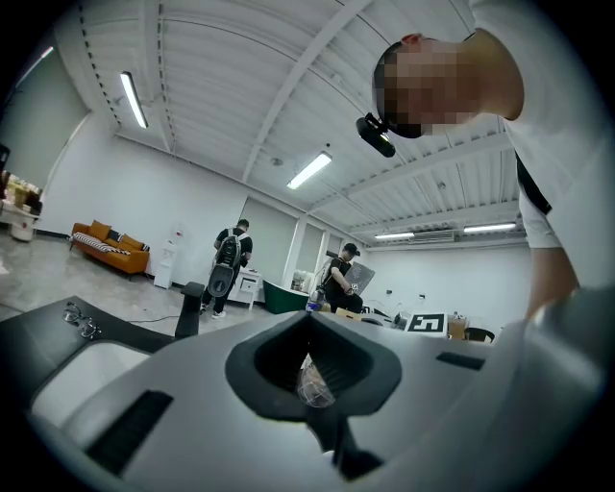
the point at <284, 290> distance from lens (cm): 301
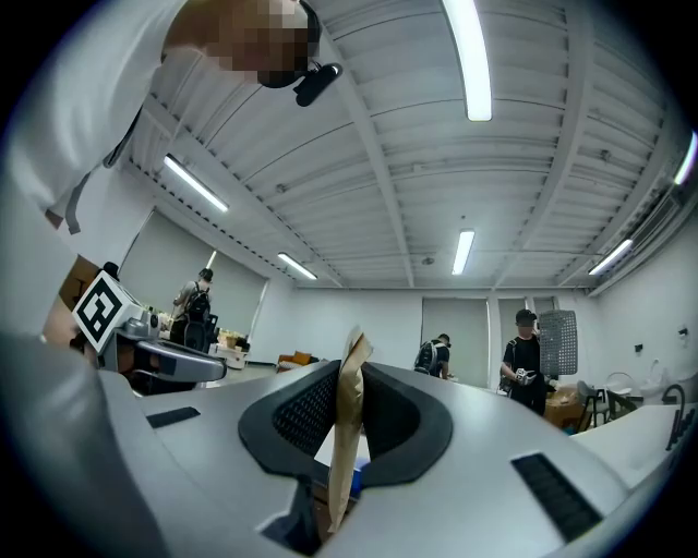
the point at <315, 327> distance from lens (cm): 472
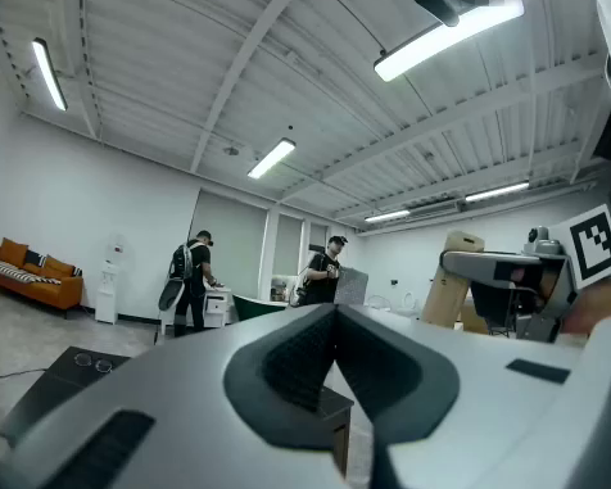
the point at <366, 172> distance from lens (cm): 316
